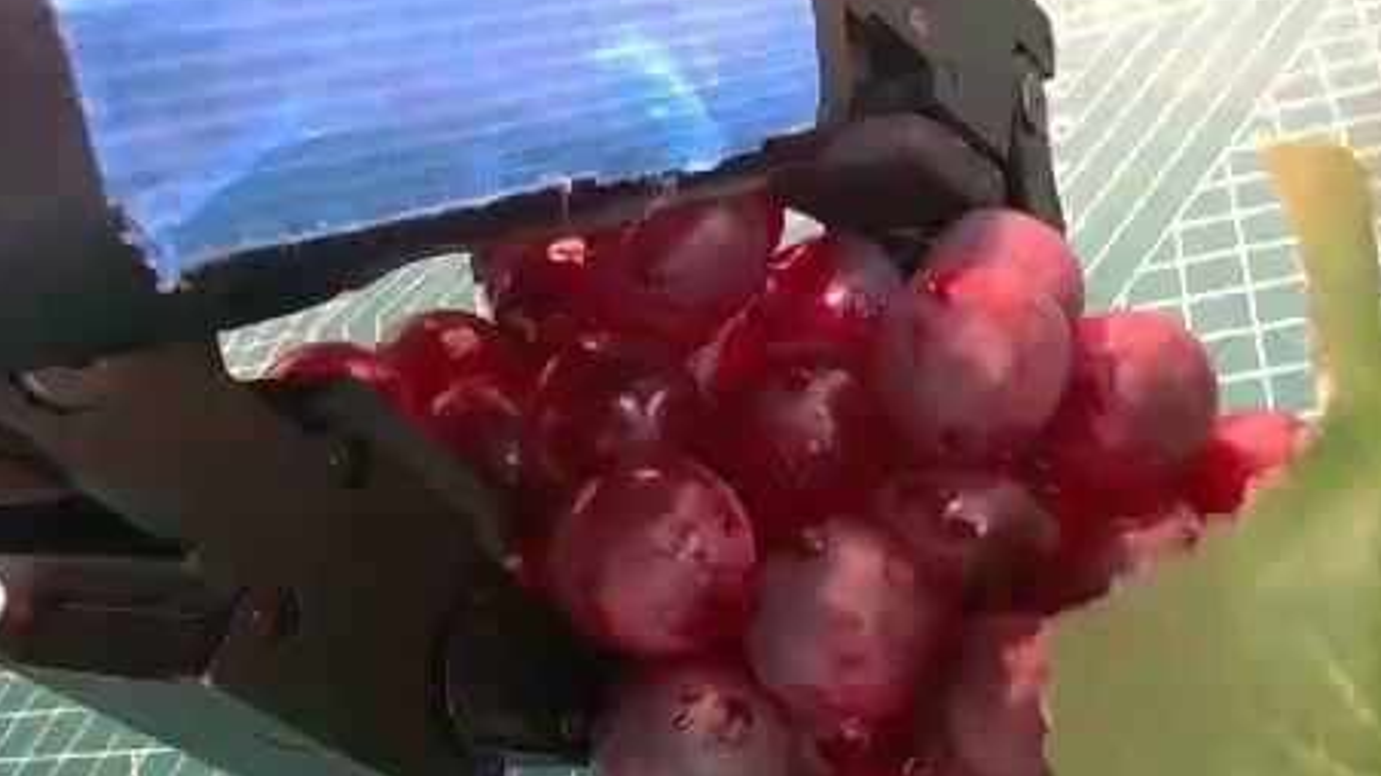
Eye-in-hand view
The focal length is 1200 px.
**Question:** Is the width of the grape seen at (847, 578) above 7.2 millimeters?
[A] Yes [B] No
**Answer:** A

